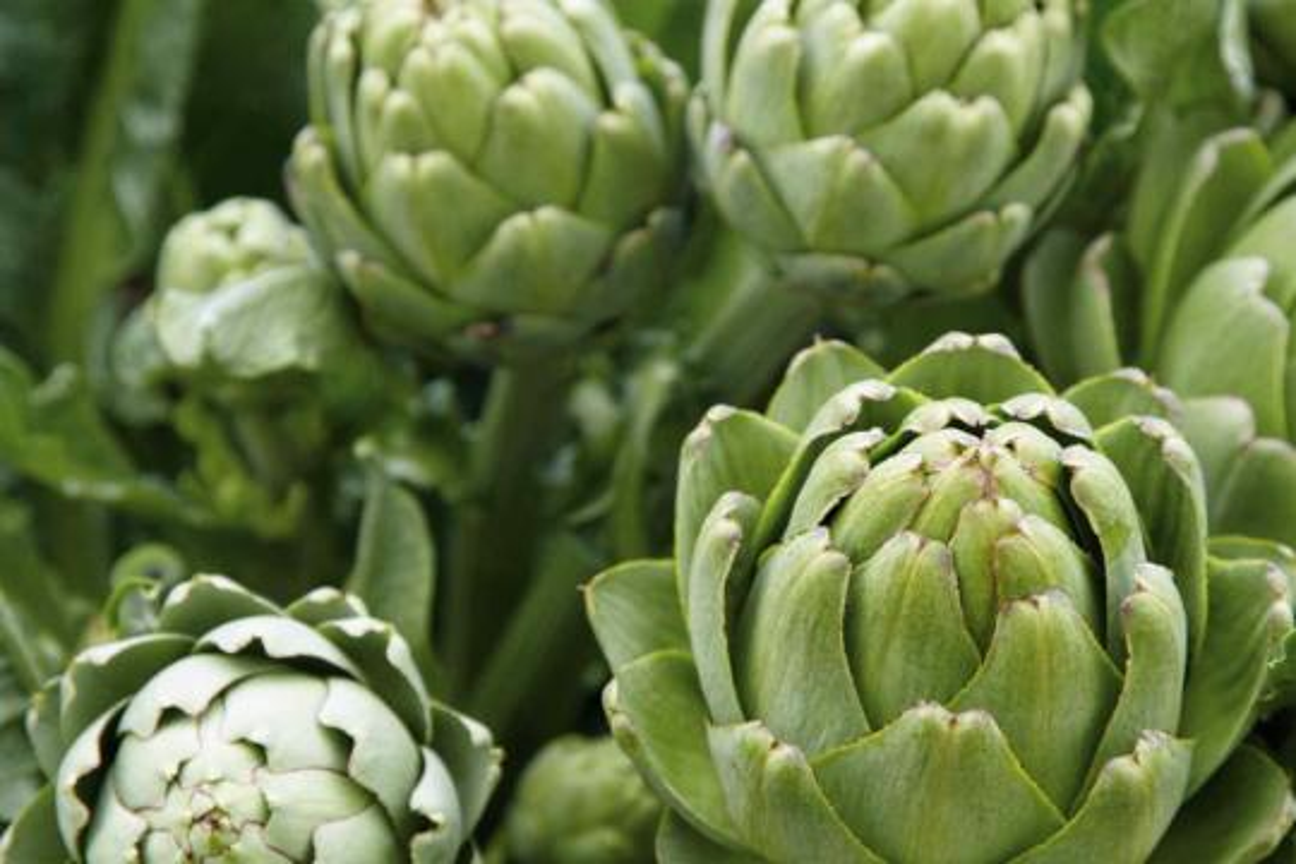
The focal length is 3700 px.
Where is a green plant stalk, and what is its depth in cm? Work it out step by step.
Pixel: (500, 510)
Endpoints: (457, 690), (536, 358)
Span in the image = sqrt((536 - 457)**2 + (690 - 358)**2) = 341 px
Actual span ~ 8.9 cm
Depth = focal length * actual span / span in the image = 3700 * 8.9 / 341 = 96.6 cm
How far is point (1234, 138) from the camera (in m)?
0.89
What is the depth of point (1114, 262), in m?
0.91
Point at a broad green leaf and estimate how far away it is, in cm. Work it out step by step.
Pixel: (397, 562)
Endpoints: (375, 469), (426, 673)
Span in the image = sqrt((426 - 375)**2 + (673 - 469)**2) = 210 px
Actual span ~ 5.1 cm
Depth = focal length * actual span / span in the image = 3700 * 5.1 / 210 = 89.9 cm
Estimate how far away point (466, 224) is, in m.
0.86
